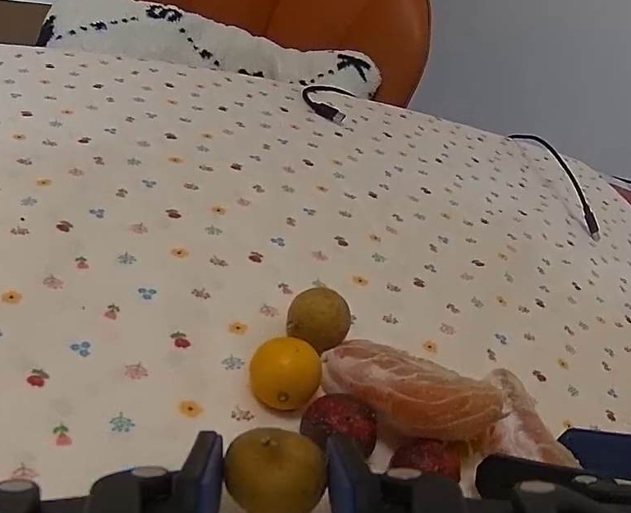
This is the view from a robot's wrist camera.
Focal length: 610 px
<question>Work out how far the greenish-yellow round citrus at (274, 474) is from the camera's viewpoint. Use a full sentence.</question>
<answer>The depth of the greenish-yellow round citrus at (274, 474) is 14.2 cm.</answer>
<question>At what distance from the camera does the point at (587, 121) appear? Use a full sentence.</question>
<answer>From where the picture was taken, the point at (587, 121) is about 122.8 cm away.</answer>
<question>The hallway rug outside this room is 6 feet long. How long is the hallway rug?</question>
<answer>The hallway rug is 6 feet long.</answer>
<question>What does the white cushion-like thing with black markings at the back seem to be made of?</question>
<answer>Soft, fluffy fabric</answer>
<question>As seen in the photo, which lies farther from the camera: the point at (460, 241) or the point at (284, 403)? Use a full sentence.</question>
<answer>Of the point at (460, 241) and the point at (284, 403), the camera is farther from the point at (460, 241).</answer>
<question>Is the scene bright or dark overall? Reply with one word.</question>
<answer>Bright</answer>
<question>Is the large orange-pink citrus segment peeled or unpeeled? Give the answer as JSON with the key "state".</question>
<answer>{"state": "peeled"}</answer>
<question>What's farther from the viewpoint: the point at (127, 447) or the point at (119, 6)? Use a full sentence.</question>
<answer>Checking the point at (127, 447) against the point at (119, 6), the farther from the camera turns out to be the point at (119, 6).</answer>
